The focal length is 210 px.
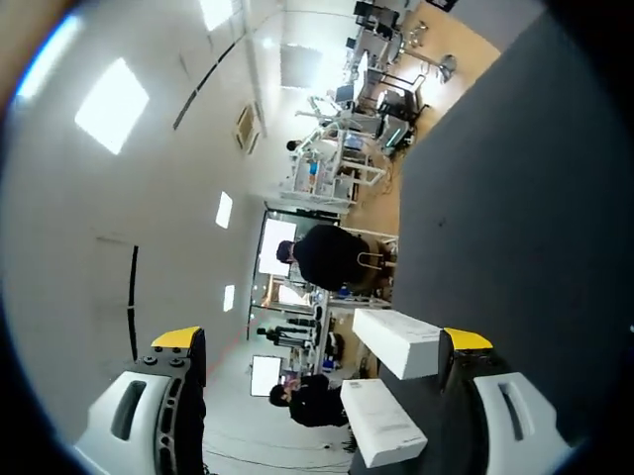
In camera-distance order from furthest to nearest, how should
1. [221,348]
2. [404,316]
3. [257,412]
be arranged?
[221,348] → [257,412] → [404,316]

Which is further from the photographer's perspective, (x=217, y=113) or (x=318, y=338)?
(x=217, y=113)

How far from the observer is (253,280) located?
5.950 metres

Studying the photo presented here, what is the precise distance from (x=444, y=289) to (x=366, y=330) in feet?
0.604

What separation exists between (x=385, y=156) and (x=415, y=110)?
865 mm

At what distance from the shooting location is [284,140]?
4989 mm

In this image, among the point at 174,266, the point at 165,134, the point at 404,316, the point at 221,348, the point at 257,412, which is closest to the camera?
the point at 404,316

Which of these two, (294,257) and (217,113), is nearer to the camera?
(294,257)

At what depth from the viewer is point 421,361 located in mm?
242

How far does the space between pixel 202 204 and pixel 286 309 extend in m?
4.132

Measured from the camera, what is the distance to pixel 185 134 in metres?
1.819

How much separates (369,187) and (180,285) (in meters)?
3.536

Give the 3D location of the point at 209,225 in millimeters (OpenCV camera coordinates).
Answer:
(-1882, -285, 3117)

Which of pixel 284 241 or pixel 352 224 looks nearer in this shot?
pixel 284 241

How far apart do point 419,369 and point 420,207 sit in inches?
14.79

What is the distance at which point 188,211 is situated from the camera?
2.381 metres

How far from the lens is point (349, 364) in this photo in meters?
3.166

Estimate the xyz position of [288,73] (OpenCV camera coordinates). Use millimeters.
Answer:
(-929, -4661, 4325)

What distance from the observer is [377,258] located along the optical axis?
1.698 metres

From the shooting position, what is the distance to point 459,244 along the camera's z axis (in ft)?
1.042

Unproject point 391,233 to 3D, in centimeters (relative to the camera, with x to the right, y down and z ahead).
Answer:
(83.8, -11.1, 242.8)

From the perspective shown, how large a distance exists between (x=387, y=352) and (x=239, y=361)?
510.8 centimetres

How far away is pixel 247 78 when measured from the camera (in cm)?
278.0
